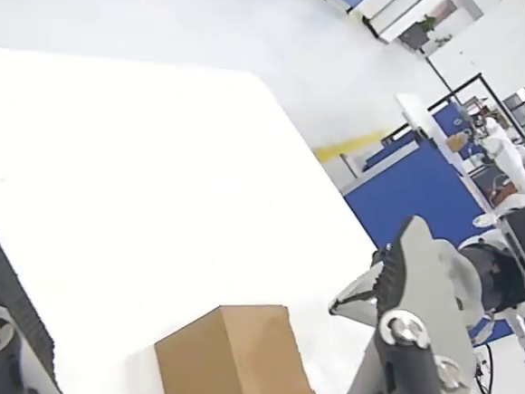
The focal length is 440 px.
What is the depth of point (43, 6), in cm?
164.1
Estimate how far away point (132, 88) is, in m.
0.52
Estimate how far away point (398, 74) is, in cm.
586.4
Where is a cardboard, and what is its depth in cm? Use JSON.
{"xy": [230, 371], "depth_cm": 29.9}
